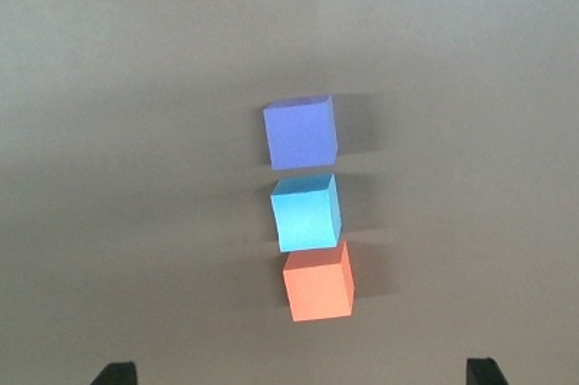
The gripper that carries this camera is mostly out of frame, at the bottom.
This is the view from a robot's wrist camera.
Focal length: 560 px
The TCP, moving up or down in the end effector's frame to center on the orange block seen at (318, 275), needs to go 10.1 centimeters down.
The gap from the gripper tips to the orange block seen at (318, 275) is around 41.7 centimeters.
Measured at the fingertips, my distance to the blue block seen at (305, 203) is 39.0 centimeters.
